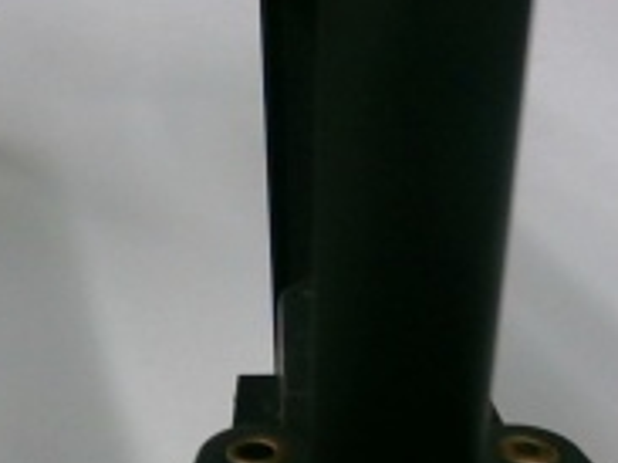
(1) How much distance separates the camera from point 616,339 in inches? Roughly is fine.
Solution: Looks like 8 inches.
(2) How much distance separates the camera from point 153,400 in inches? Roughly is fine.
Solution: Looks like 8 inches.
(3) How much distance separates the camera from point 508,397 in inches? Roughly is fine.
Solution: Looks like 8 inches.
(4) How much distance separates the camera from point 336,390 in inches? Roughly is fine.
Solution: Looks like 2 inches.
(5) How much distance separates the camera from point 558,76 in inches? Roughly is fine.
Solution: Looks like 13 inches.
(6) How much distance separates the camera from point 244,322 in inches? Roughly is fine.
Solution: Looks like 9 inches.
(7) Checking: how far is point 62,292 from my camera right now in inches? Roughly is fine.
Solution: 10 inches.
